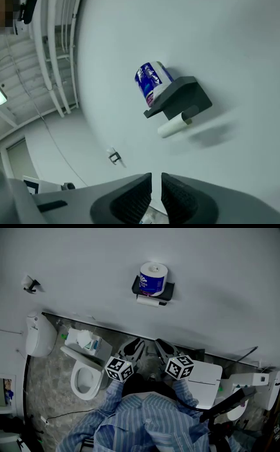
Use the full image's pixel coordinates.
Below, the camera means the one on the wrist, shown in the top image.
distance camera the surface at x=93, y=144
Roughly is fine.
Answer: 2075 millimetres
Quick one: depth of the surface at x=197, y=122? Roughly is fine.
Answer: 270 millimetres
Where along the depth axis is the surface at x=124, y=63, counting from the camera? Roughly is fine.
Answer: 467 millimetres
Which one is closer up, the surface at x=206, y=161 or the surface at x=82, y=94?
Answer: The surface at x=206, y=161
